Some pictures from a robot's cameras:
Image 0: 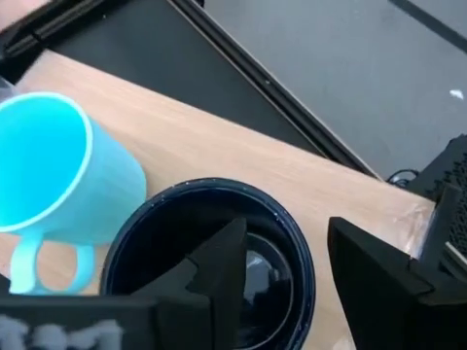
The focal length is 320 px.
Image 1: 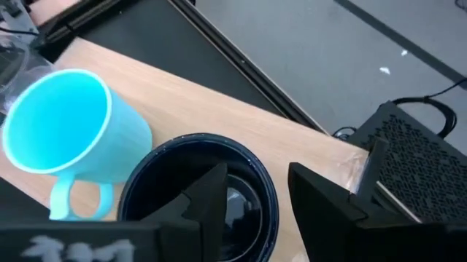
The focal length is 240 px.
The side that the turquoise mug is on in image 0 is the left.
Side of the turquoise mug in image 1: left.
